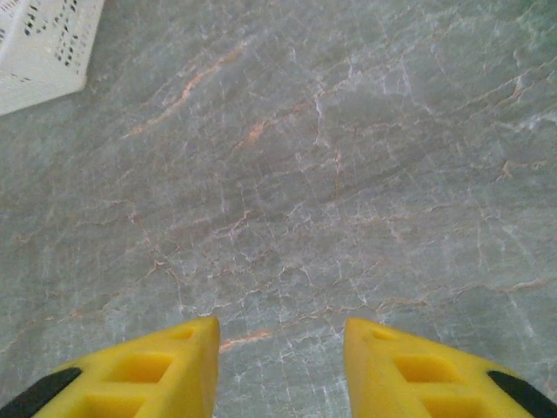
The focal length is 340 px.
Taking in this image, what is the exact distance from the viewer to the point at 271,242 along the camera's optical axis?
267 millimetres

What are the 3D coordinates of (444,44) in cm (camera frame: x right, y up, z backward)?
(11.6, 11.6, -24.2)

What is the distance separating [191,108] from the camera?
351mm

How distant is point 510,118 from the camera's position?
0.688 ft

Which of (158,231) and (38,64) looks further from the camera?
(38,64)

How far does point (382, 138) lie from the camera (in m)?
0.25

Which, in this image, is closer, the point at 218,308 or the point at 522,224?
the point at 522,224

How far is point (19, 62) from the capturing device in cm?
37.6

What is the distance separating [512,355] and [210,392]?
17.5cm

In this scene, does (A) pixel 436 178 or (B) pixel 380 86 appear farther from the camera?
(B) pixel 380 86

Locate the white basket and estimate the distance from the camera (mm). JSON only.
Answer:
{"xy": [43, 51], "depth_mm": 397}

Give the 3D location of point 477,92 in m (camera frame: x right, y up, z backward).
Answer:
(0.129, 0.075, -0.223)

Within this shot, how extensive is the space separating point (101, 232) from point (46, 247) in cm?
10.3

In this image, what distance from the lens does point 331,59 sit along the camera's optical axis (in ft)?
0.93

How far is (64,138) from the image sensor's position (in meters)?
0.46

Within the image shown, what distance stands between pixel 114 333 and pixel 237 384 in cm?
14.6

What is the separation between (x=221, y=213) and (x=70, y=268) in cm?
21.2

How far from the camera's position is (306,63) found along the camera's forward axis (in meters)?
0.30
